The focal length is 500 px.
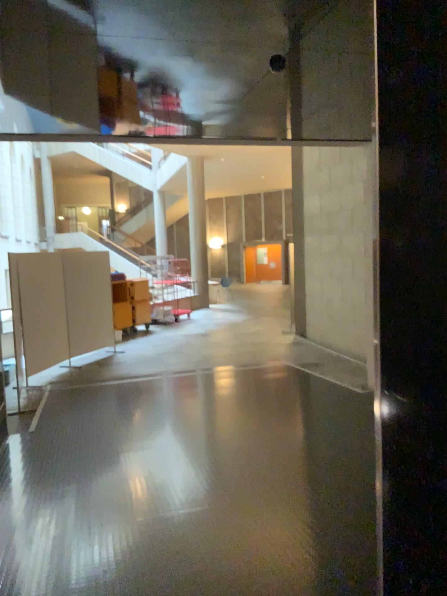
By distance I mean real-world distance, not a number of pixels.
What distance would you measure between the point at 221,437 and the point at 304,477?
94 cm

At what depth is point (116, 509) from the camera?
9.86 ft

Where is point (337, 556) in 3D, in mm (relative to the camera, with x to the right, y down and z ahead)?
(544, 1251, 2404)

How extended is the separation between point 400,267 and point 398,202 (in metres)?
0.13

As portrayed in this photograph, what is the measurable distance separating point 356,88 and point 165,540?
2398 millimetres

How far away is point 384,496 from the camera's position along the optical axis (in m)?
1.13

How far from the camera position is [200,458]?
3.76 metres

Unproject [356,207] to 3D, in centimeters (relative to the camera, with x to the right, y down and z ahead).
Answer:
(31, -21, 119)

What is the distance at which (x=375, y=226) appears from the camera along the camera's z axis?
1.11 m

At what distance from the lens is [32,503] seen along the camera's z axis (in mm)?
3139

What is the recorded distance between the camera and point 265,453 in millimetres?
3809

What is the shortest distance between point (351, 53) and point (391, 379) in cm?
74

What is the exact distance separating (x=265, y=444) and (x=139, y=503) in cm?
123

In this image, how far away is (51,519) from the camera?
2930 mm

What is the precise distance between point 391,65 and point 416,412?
0.71 metres

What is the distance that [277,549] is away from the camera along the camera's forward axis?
2.49 meters

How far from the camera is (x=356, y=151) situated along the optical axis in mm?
1155

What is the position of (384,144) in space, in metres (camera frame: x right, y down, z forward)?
(0.34, -0.32, 1.06)
